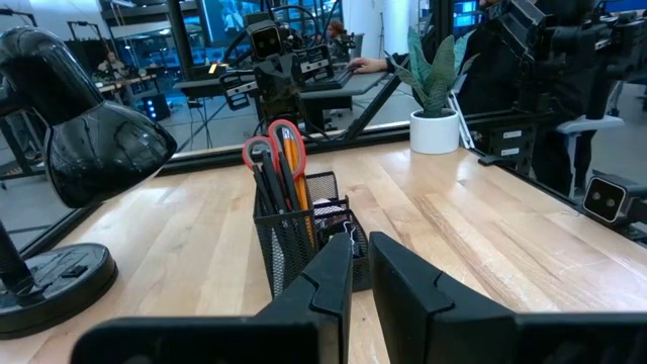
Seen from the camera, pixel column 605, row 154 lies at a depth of 199.1 centimetres.
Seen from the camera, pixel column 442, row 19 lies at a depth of 66.0 centimetres.
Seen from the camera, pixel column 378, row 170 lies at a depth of 61.7 centimetres.
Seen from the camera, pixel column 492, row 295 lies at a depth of 30.2 centimetres.
